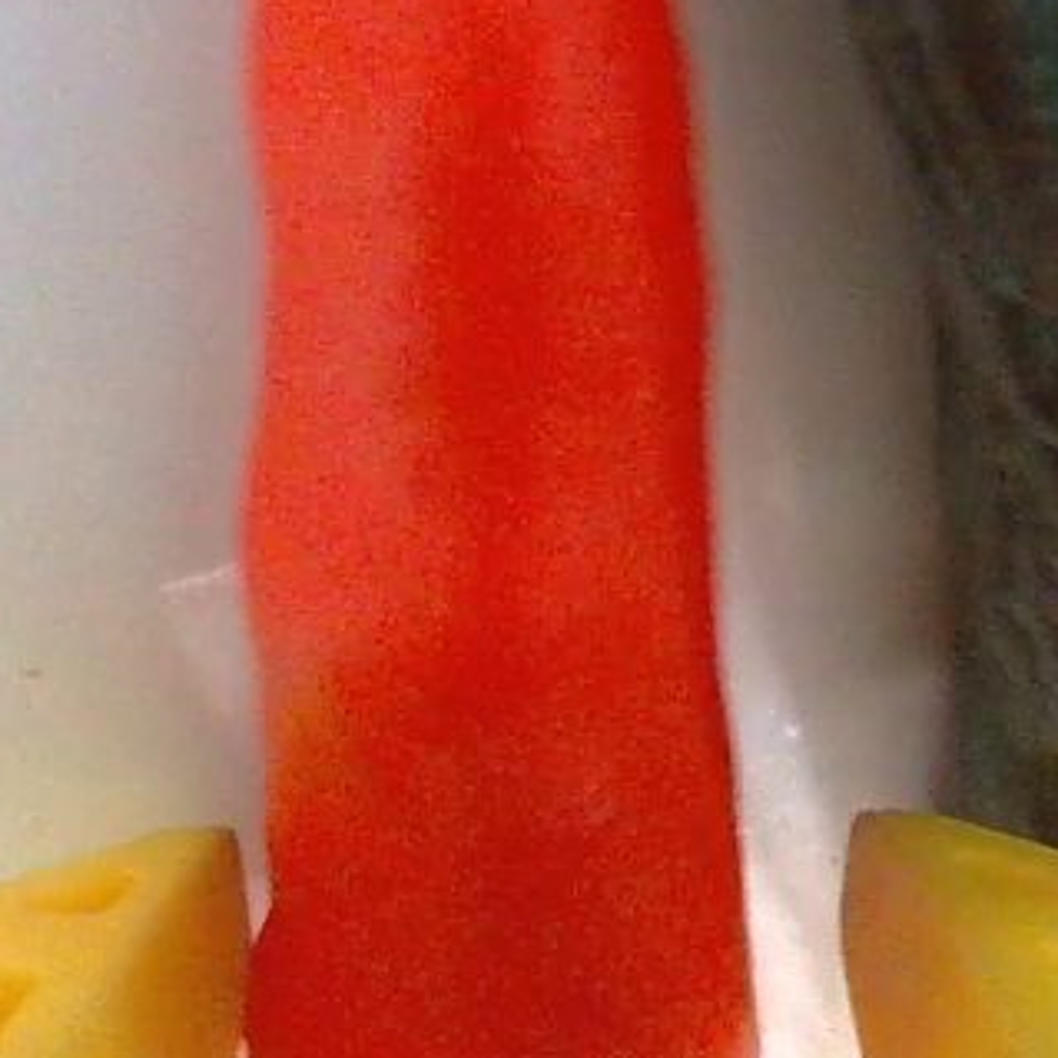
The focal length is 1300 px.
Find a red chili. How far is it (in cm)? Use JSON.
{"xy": [482, 426], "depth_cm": 7.1}
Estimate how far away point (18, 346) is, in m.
0.08
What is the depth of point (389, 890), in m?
0.08
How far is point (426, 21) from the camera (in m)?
0.06
